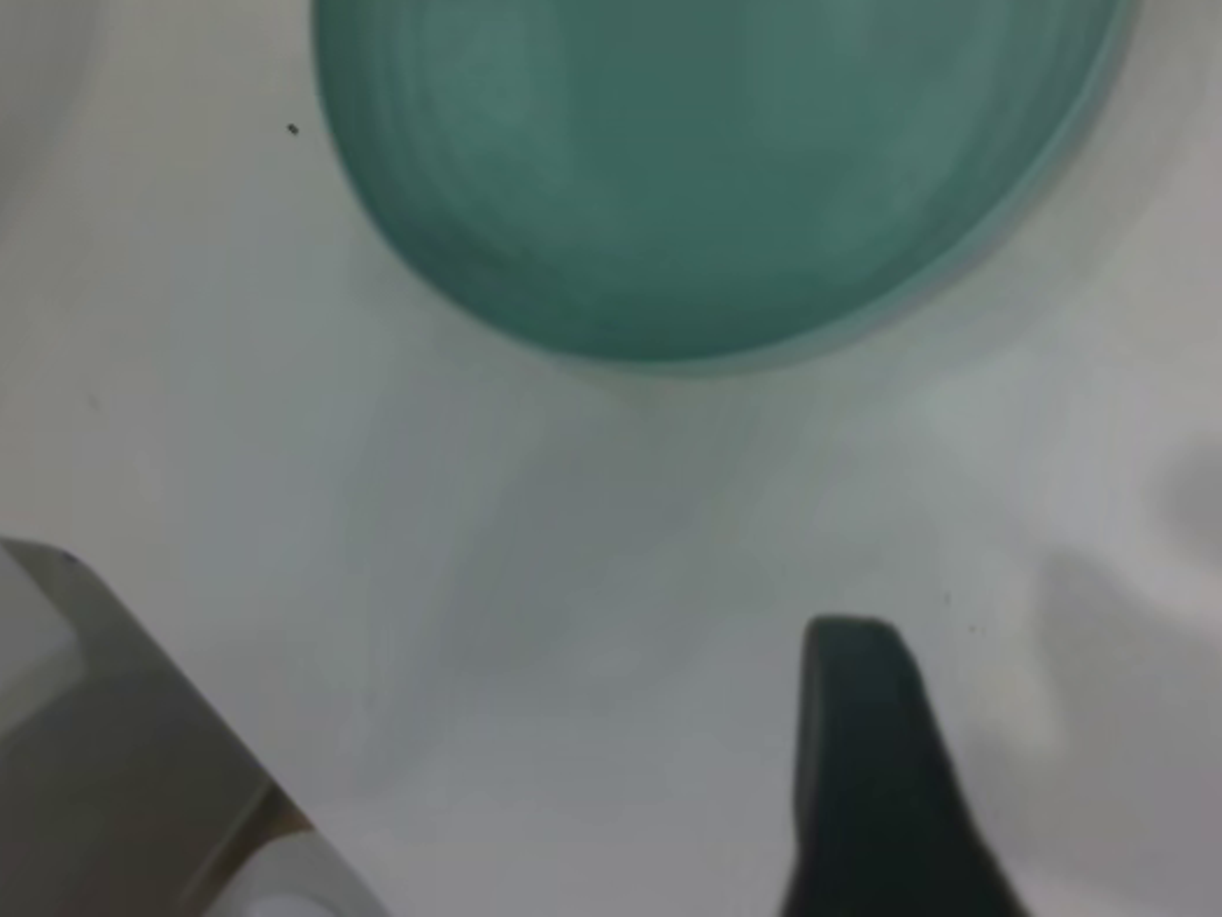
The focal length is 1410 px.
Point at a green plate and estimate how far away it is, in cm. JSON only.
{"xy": [689, 71], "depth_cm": 34.4}
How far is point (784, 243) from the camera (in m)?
0.327
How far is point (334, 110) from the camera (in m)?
0.360
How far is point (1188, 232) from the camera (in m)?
0.300
